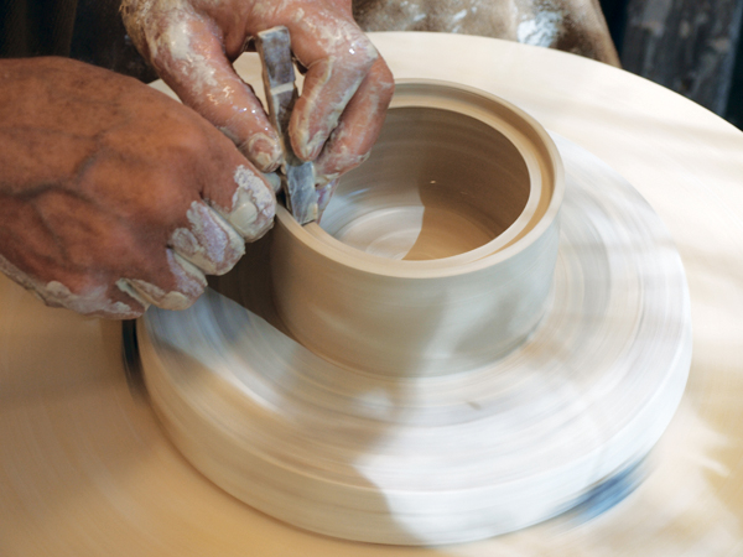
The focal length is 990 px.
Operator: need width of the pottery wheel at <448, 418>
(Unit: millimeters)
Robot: Approx. 245mm.
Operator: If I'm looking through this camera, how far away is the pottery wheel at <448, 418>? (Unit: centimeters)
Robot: Approx. 46.6cm.
